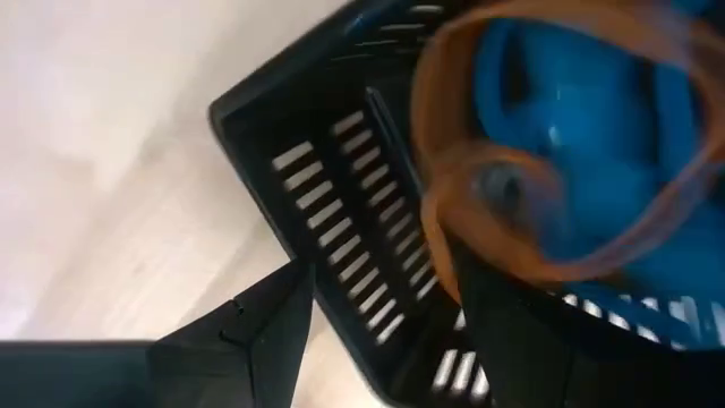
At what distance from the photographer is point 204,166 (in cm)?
13.1

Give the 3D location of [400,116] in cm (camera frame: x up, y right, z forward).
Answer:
(3.2, 1.5, 13.0)

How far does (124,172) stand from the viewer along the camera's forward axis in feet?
0.423

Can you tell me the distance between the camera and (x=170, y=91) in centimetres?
12.3

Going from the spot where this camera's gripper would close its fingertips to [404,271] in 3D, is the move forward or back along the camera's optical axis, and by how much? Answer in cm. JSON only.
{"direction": "forward", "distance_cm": 2.7}

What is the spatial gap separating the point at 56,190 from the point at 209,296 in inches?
2.56

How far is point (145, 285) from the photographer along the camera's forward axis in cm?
14.1

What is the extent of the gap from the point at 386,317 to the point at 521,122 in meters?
0.078

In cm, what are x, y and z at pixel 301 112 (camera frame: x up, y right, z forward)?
(2.9, -1.8, 11.3)

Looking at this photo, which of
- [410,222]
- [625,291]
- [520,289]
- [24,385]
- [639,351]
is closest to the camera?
[24,385]

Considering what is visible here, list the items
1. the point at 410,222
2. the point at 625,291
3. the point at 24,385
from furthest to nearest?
the point at 410,222 > the point at 625,291 > the point at 24,385

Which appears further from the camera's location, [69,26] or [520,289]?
[69,26]

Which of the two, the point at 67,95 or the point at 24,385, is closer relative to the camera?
the point at 24,385

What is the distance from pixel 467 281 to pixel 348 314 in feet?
0.133

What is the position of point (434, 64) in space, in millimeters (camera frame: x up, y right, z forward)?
(43, 23, 111)

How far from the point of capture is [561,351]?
0.202 feet

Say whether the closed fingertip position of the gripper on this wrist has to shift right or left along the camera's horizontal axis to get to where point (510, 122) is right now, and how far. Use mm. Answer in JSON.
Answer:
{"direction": "right", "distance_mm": 36}

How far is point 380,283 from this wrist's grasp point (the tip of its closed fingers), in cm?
2.3

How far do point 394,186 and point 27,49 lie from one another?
12.8 cm

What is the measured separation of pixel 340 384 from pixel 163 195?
108mm

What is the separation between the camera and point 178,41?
4.70 inches

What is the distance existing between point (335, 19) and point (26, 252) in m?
0.140

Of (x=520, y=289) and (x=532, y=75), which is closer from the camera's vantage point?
(x=520, y=289)

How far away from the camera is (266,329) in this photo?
65mm

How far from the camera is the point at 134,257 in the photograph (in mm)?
138

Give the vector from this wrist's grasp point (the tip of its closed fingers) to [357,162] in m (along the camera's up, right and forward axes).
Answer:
(0.034, -0.011, 0.020)

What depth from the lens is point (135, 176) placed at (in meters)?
0.130
